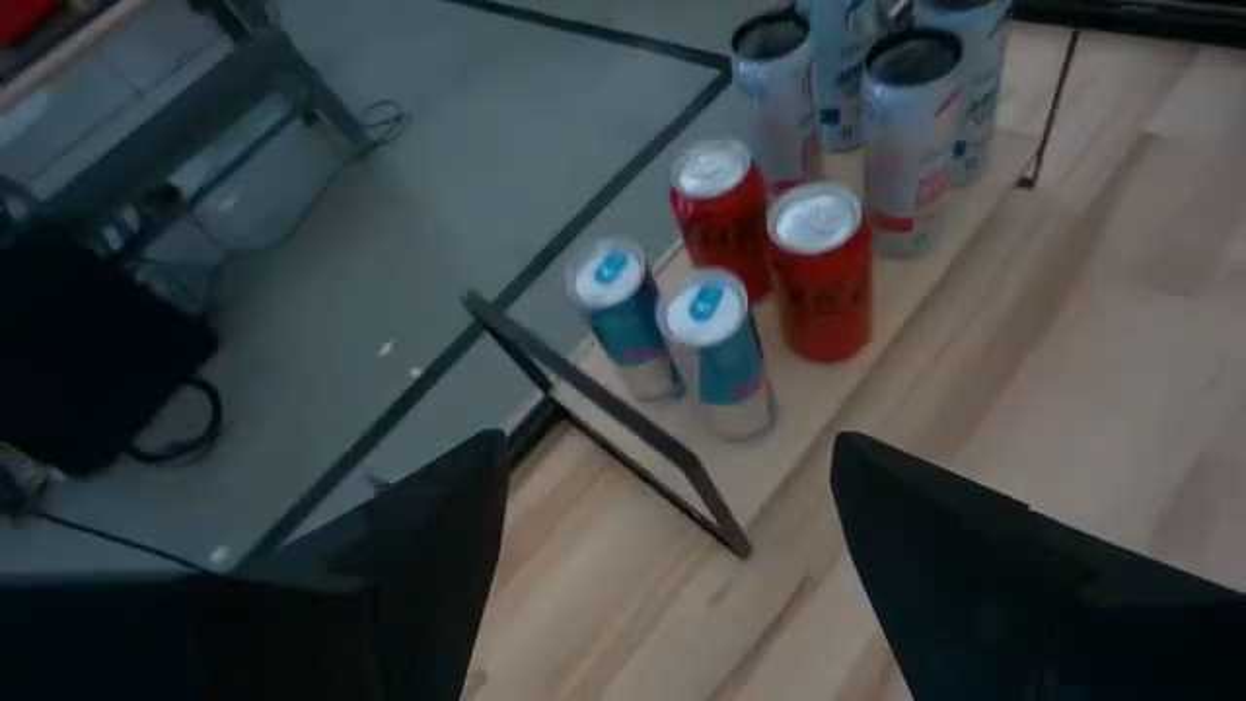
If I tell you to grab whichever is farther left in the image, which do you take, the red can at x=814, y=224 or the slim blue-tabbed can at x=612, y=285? The slim blue-tabbed can
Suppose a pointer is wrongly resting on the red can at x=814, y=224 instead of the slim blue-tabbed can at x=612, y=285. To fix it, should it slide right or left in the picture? Left
